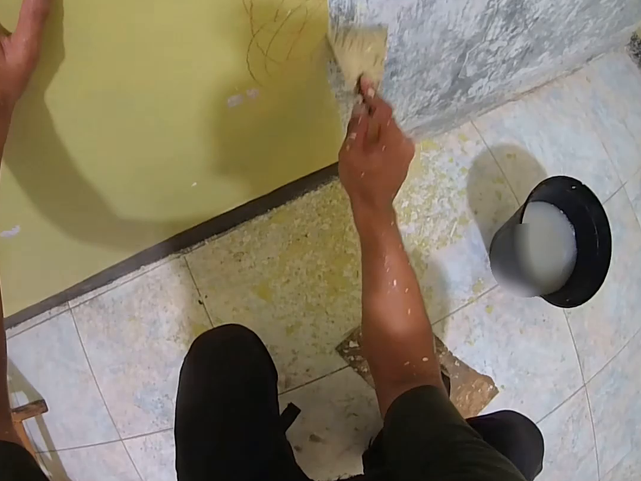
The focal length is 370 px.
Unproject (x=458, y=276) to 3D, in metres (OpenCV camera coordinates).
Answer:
(0.314, 0.084, 0.782)

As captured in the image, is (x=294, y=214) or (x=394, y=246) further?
(x=294, y=214)

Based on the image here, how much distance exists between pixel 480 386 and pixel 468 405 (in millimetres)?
52

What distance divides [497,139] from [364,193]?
0.620 m

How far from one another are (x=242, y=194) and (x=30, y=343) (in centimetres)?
81.1

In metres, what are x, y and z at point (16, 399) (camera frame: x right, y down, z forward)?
(-0.939, 0.551, 0.781)

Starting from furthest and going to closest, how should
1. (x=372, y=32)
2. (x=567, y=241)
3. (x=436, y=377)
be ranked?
(x=567, y=241) → (x=436, y=377) → (x=372, y=32)

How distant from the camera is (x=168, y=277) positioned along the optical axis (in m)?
0.815

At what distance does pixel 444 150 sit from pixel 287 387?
25.73 inches

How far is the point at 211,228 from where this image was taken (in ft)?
2.635

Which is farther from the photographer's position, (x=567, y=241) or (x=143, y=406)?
(x=143, y=406)

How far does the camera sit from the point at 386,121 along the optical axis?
36.4cm

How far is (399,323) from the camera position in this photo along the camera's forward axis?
0.406 m

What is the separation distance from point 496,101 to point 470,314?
50.9cm

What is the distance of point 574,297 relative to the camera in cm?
58.8

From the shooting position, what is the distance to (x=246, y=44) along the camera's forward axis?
305 mm

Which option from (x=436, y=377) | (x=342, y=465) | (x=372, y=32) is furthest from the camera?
(x=342, y=465)

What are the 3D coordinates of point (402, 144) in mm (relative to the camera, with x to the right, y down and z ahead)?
(89, -99, 371)

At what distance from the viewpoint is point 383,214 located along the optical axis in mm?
396

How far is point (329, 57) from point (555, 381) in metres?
0.885

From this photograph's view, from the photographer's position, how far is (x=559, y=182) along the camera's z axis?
1.964 feet

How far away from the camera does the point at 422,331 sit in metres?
0.412

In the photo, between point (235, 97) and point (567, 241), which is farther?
point (567, 241)
